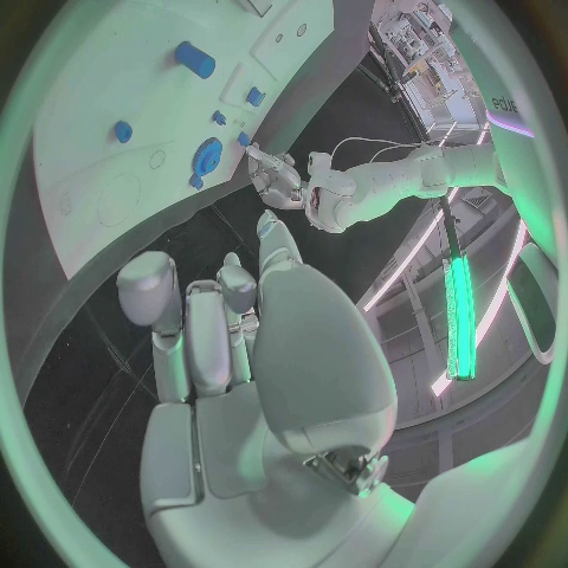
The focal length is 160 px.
<question>the depth at pixel column 305, row 105?</question>
<answer>The image puts pixel column 305, row 105 at a depth of 15.5 inches.</answer>
<question>How big is the depth gap between pixel column 282, row 129 and pixel column 207, row 188?</question>
<answer>Pixel column 282, row 129 is more remote from the camera than pixel column 207, row 188 by 3.9 inches.</answer>
<question>I'd like the distance from the camera to pixel column 141, row 218.</question>
<answer>Looking through the camera, pixel column 141, row 218 is about 7.0 inches away.</answer>
<question>how far away is pixel column 363, row 247 from the camera in this shot</question>
<answer>Along the camera's viewing axis, pixel column 363, row 247 is 45.2 inches out.</answer>
<question>Compute the depth of pixel column 349, row 265 in camera coordinates.</question>
<answer>Pixel column 349, row 265 lies at roughly 47.6 inches from the camera.</answer>
